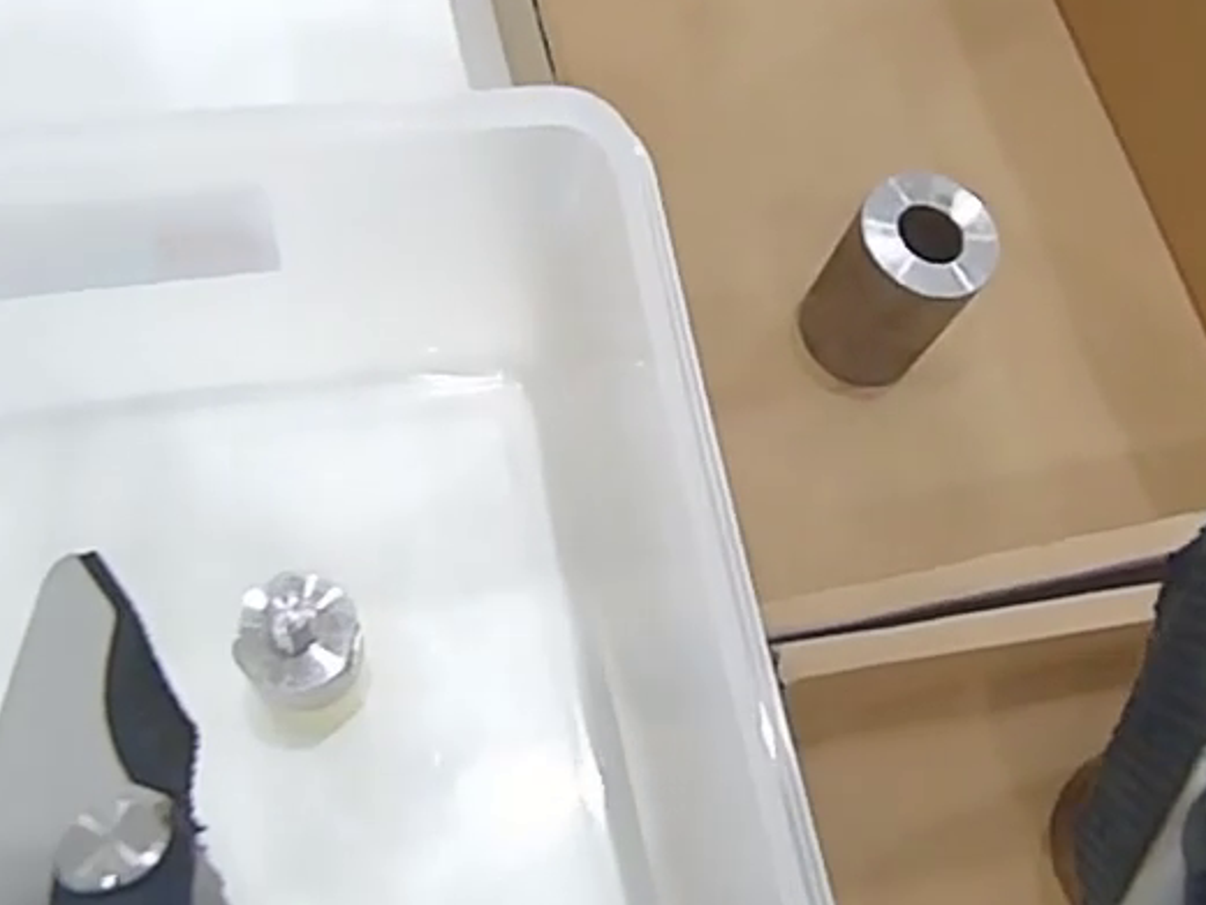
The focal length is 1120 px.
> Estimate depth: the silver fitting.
21.7 centimeters
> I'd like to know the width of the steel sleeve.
3.5 centimeters
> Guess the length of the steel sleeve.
6.2 centimeters
